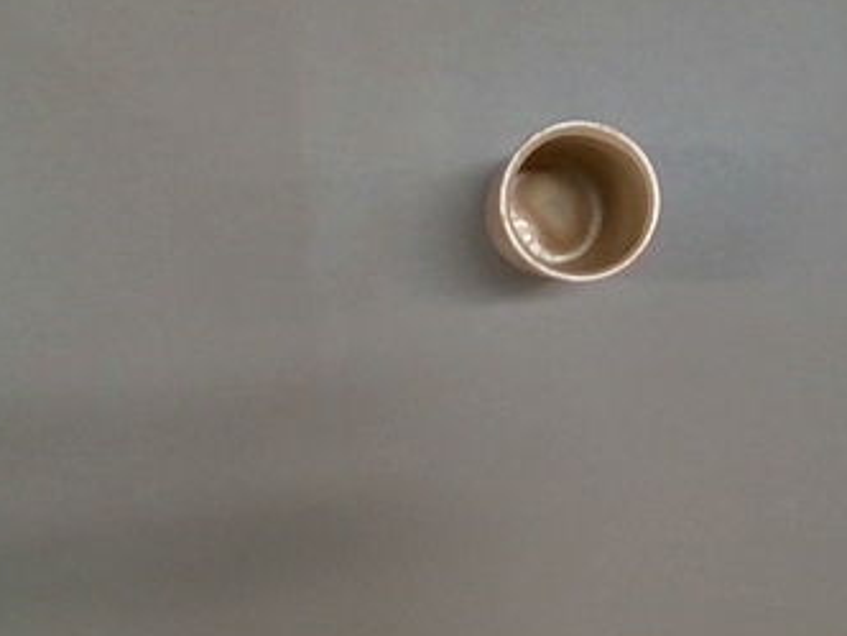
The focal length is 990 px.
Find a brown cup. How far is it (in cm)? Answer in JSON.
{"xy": [575, 195], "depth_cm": 61.1}
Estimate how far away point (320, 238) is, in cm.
62.0
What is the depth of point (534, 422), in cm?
63.4
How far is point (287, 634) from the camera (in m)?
0.64
